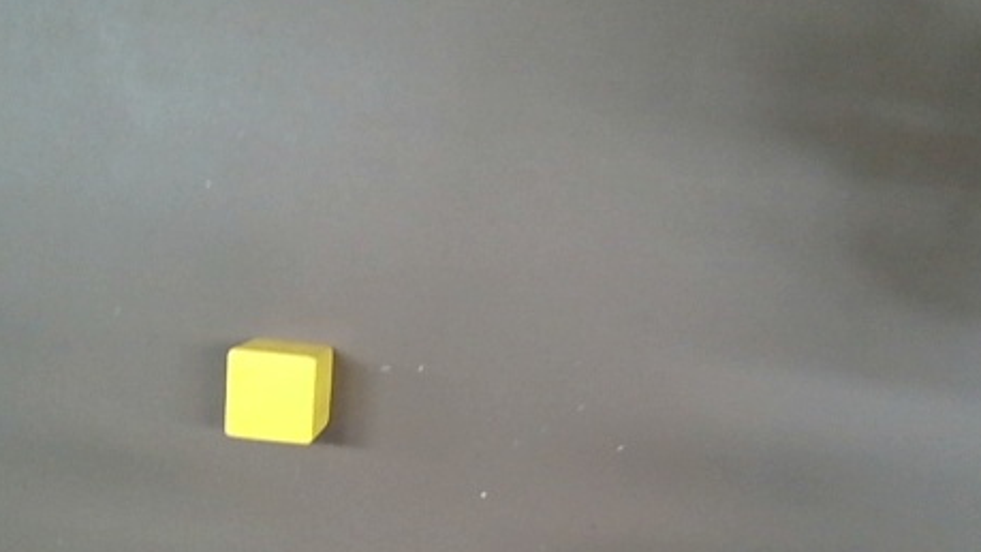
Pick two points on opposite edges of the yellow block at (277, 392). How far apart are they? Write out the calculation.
Physical size ≈ 5.6 cm
Edges: (273, 439), (282, 341)
Size in the image = √((282 − 273)² + (439 − 341)²) = 98 px
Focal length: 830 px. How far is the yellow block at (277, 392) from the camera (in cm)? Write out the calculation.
Depth = focal length × physical size / size in the image = 830 × 5.6 / 98 = 47.4 cm
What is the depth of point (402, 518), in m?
0.520
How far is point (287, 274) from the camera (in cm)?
49.5
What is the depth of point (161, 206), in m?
0.490
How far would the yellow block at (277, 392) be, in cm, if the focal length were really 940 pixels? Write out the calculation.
Depth = focal length × physical size / size in the image = 940 × 5.6 / 98 = 53.7 cm
